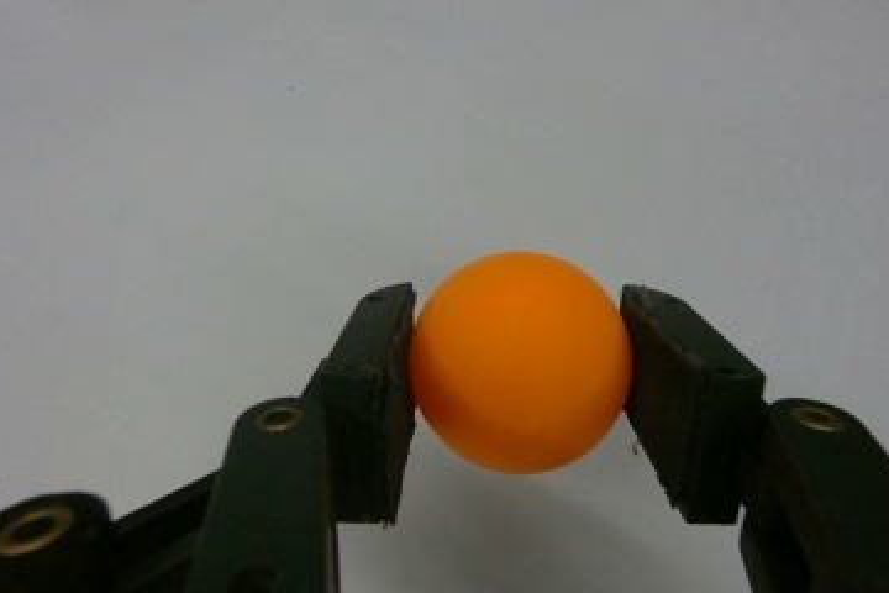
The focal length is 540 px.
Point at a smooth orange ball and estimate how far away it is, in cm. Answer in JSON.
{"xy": [519, 357], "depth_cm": 7.7}
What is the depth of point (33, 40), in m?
0.228
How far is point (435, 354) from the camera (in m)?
0.082
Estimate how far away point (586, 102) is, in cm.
22.4
